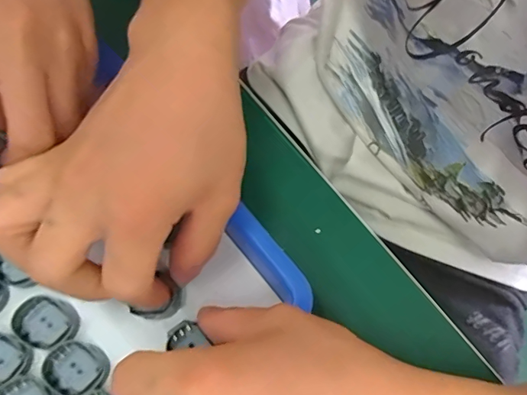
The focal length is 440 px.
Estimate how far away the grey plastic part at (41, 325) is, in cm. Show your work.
Edge pixels: (11, 322), (80, 322)
True size: about 3.6 cm
Size in the image = 80 - 11 = 69 px
Depth = focal length * true size / size in the image = 440 * 3.6 / 69 = 23.0 cm
